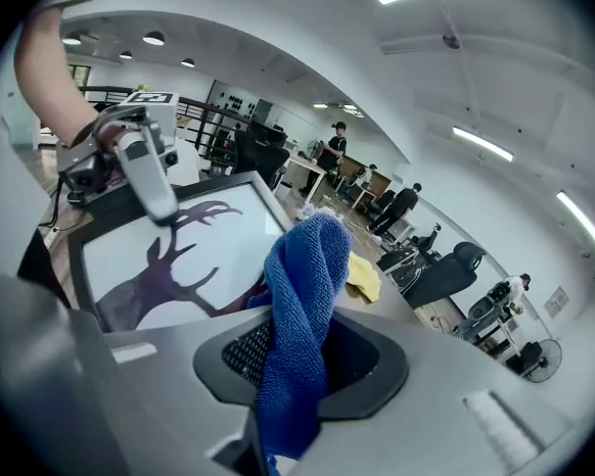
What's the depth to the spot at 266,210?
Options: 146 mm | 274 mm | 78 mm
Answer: 146 mm
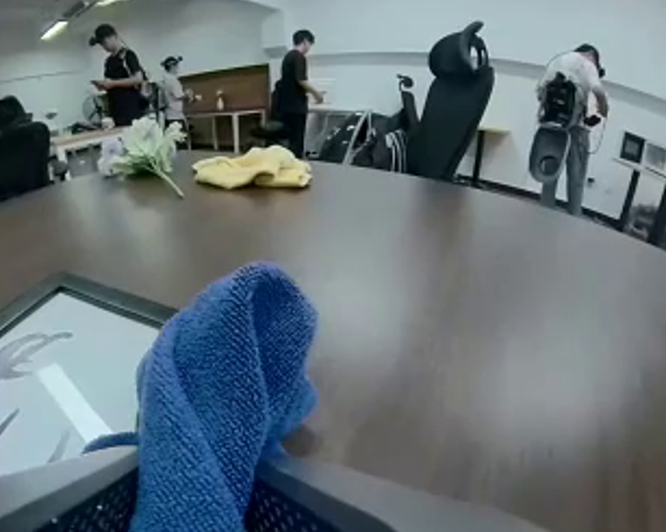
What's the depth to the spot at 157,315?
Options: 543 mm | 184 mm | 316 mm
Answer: 184 mm
